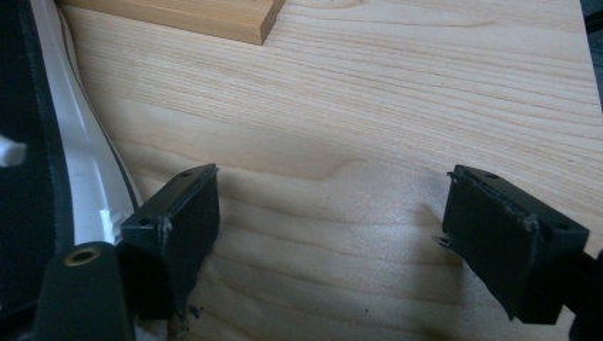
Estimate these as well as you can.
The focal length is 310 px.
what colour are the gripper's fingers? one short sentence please the gripper's fingers are black.
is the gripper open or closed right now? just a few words it's open
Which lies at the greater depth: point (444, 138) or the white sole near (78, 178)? Between point (444, 138) and the white sole near (78, 178), the greater distance from the camera belongs to point (444, 138).
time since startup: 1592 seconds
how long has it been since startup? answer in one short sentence it's been 1592 seconds since startup.
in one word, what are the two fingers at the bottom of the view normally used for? grasping
